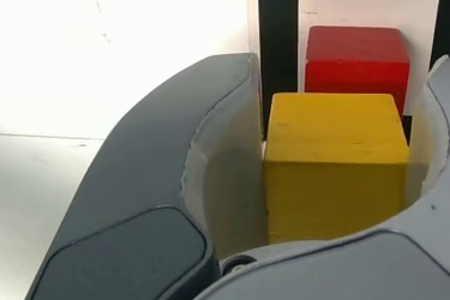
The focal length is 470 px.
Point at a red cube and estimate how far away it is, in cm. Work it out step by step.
Pixel: (349, 59)
Edges: (306, 59), (409, 73)
Apparent span = sqrt((409 - 306)^2 + (73 - 59)^2) = 104 px
True span: about 4.0 cm
Depth = focal length * true span / apparent span = 470 * 4.0 / 104 = 18.1 cm
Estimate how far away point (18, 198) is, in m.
0.294
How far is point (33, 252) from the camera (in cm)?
31.6
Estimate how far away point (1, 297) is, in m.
0.344
